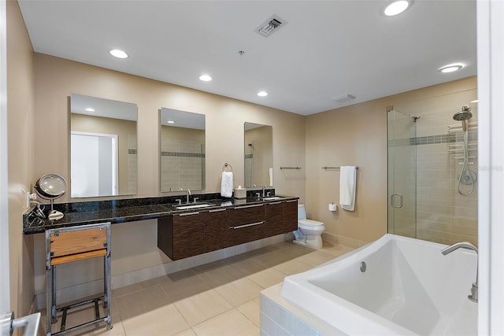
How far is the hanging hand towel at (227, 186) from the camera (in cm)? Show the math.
Opposite edges: (227, 171), (227, 197)
True span ≈ 38.6 cm
Apparent span = 197 − 171 = 26 px
Focal length ≈ 230 px
Distance from the camera = focal length × true span ÷ apparent span = 230 × 38.6 ÷ 26 = 341.5 cm
